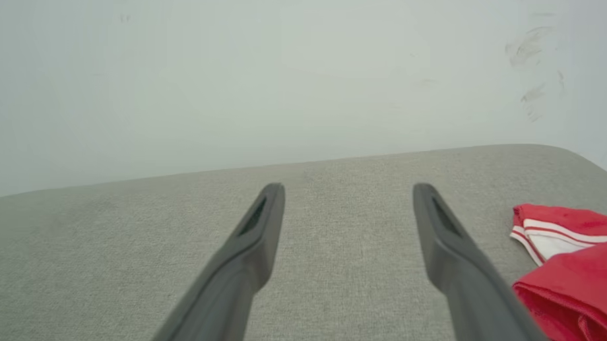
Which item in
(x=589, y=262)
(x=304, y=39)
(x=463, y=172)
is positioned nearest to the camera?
(x=589, y=262)

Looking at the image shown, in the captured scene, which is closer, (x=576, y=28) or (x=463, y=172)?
(x=463, y=172)

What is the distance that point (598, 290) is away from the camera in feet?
0.569

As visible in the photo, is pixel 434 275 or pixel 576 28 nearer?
pixel 434 275

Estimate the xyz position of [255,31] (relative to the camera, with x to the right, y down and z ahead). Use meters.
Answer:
(-0.088, -0.258, 0.616)

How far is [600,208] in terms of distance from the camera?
293mm

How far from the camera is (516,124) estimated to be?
604mm

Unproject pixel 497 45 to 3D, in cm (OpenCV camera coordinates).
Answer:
(35.5, -23.0, 55.1)

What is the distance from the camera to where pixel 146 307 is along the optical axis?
0.941ft

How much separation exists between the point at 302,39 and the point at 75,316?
0.523 metres

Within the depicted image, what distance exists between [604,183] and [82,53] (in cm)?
90.7

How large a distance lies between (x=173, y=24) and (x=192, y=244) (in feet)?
1.532

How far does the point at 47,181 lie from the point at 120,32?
444 mm

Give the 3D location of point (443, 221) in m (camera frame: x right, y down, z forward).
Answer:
(0.039, 0.014, 0.086)

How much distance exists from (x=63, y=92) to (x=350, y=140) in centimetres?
61.6

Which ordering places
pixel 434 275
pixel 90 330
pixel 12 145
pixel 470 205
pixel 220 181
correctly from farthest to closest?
pixel 12 145, pixel 220 181, pixel 470 205, pixel 90 330, pixel 434 275

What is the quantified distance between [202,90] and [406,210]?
50.7 cm

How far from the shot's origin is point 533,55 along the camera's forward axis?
0.546m

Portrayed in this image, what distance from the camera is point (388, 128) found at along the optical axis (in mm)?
651

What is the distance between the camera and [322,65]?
621mm

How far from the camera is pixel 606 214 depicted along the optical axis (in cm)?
28.5

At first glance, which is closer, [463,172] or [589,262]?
[589,262]

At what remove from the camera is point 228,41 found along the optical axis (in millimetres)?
631
